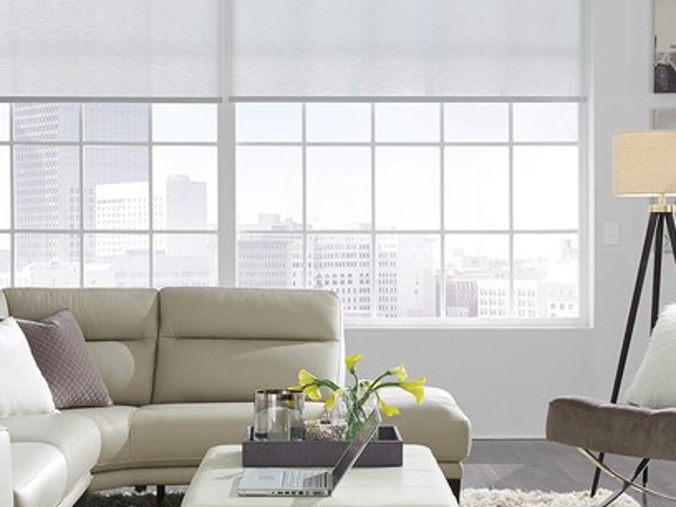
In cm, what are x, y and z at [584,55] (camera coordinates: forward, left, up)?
(741, -135, 110)

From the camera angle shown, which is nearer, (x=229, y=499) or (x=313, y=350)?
(x=229, y=499)

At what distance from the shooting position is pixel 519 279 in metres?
7.55

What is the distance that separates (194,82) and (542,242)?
2.16 meters

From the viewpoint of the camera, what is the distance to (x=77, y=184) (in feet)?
23.7

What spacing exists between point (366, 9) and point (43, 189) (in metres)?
2.06

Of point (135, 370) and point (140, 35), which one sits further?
point (140, 35)

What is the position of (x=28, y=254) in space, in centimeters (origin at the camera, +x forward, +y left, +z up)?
(719, 173, -1)

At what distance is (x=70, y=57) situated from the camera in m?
7.07

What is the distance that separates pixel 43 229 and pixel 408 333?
6.91 ft

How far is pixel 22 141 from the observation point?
7.17 metres

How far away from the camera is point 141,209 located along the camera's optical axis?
23.9 ft

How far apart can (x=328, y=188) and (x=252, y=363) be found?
2078 millimetres

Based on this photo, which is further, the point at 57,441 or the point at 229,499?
the point at 57,441

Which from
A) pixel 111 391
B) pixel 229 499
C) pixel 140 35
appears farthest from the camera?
pixel 140 35

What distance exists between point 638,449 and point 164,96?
345 cm

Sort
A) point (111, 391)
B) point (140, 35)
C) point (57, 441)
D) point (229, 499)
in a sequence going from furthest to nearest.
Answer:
point (140, 35), point (111, 391), point (57, 441), point (229, 499)

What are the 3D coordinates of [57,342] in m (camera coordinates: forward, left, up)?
(5.24, 1.14, -0.36)

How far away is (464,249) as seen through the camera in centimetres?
751

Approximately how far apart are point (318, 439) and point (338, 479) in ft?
1.38

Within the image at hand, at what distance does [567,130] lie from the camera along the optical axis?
7.51m

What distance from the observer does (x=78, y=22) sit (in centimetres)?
706

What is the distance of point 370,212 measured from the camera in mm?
7448
